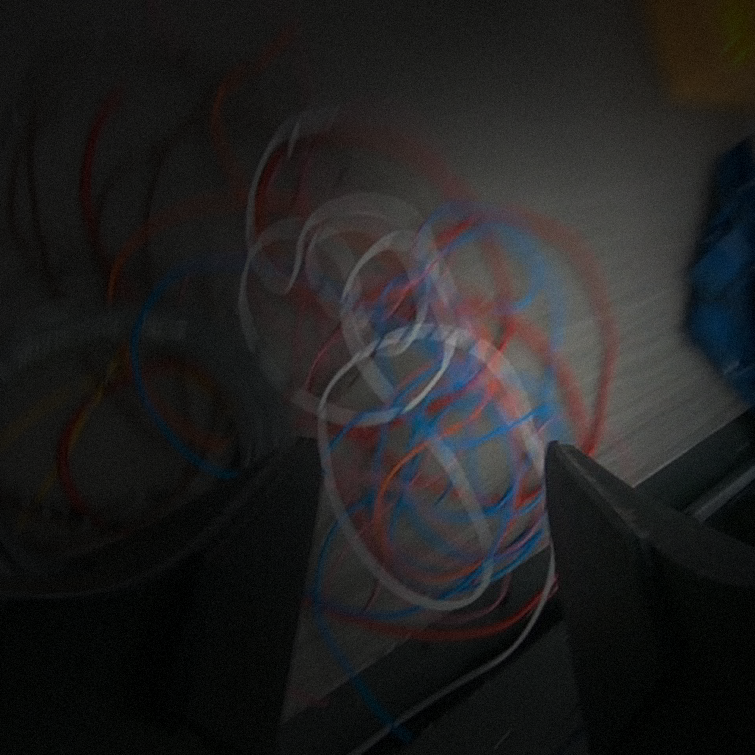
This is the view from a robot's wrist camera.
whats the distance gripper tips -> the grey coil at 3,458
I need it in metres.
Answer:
The grey coil at 3,458 is 0.162 meters away.
